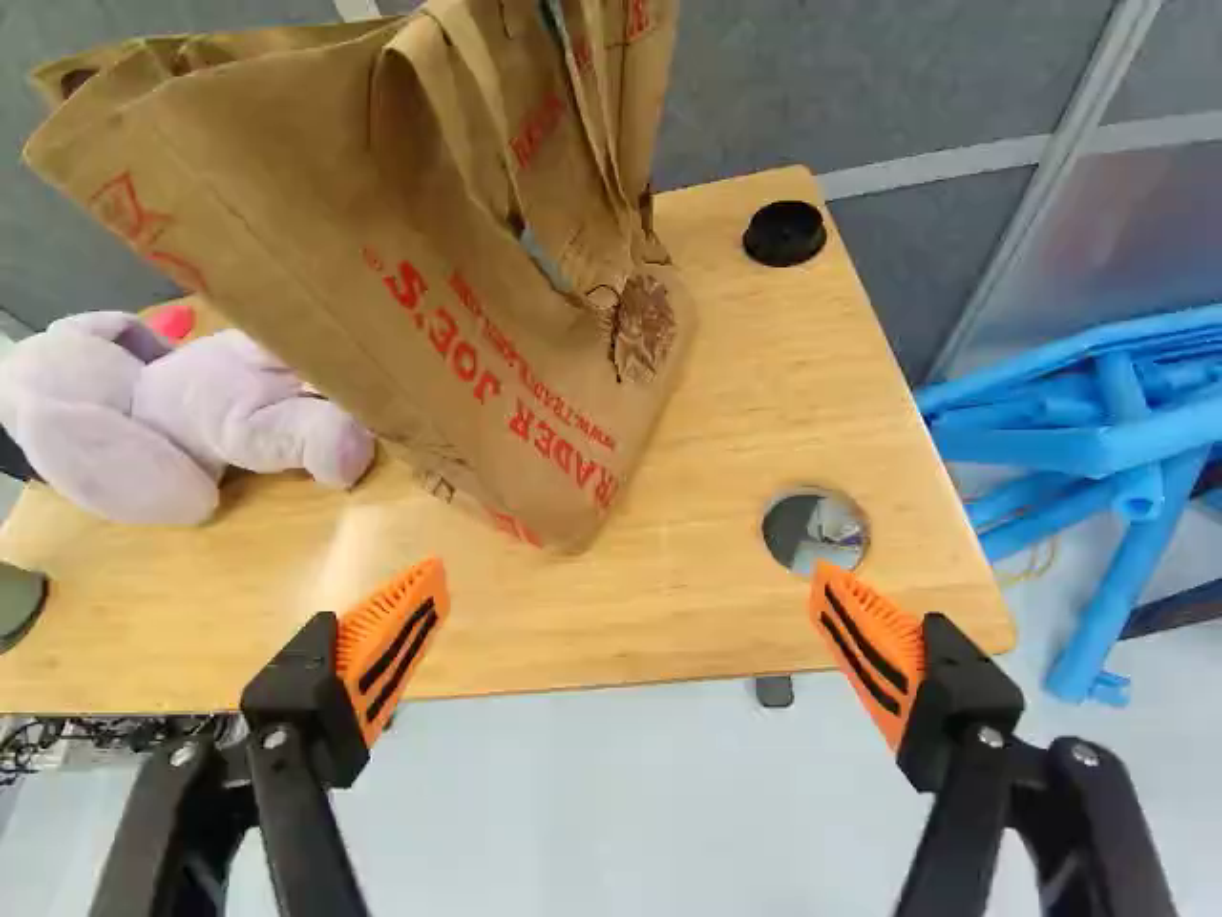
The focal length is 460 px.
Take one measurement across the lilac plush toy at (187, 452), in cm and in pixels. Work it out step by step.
Actual span ≈ 17.2 cm
Opposite edges: (187, 344), (187, 522)
Apparent span = 522 - 344 = 178 px
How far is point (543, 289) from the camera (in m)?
0.291
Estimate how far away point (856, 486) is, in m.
0.372
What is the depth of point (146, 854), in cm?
8.0
